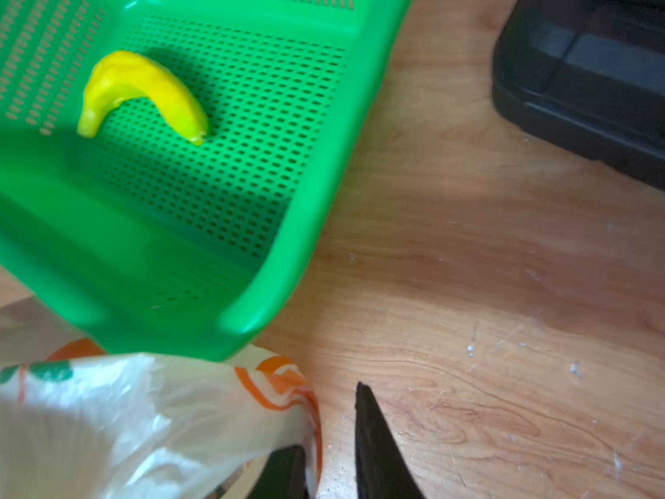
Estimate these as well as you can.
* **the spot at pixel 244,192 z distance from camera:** 22 cm.
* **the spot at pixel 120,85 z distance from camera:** 24 cm.
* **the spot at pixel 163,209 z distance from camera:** 24 cm.
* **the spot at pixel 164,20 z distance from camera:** 28 cm.
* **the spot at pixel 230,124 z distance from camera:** 23 cm.
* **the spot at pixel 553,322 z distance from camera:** 16 cm.
